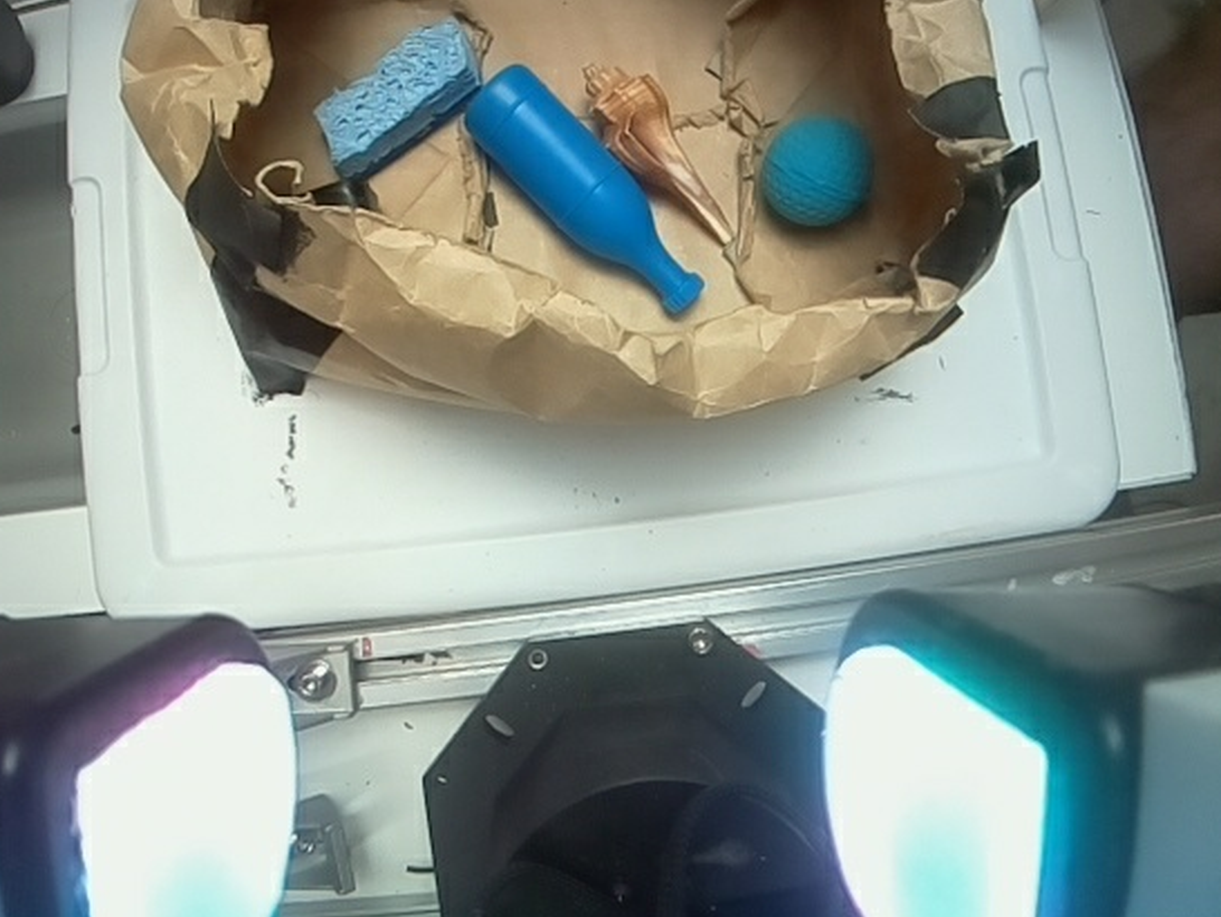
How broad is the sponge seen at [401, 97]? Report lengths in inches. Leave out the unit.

1.2

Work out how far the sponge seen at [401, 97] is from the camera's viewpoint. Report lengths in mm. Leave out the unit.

275

